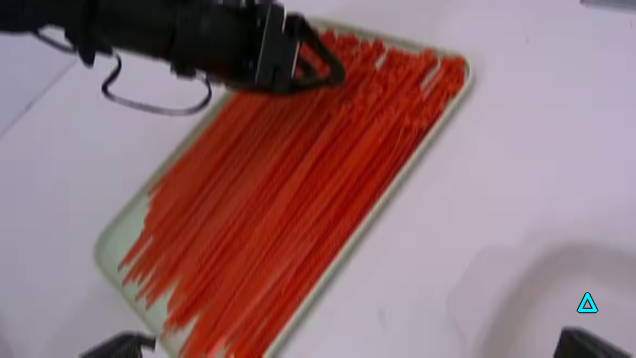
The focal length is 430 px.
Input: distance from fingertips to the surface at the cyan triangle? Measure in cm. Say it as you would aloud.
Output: Twenty-four centimetres
